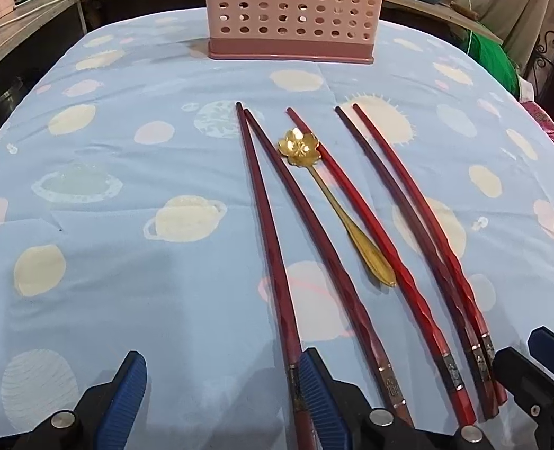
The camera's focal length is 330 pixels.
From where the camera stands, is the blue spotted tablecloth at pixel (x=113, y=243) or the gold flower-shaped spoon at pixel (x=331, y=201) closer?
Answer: The blue spotted tablecloth.
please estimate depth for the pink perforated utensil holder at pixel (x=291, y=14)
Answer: Around 11.1 inches.
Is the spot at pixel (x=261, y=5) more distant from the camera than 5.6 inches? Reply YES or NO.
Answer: YES.
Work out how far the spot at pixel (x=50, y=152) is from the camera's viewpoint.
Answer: Around 8.1 inches.
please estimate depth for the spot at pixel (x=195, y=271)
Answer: Around 6.1 inches.
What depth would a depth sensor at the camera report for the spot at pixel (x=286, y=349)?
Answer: Around 5.3 inches.
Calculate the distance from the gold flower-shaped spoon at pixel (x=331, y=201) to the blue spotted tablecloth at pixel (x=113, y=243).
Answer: Around 5.0 inches.
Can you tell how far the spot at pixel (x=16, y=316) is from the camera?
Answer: Around 5.0 inches.
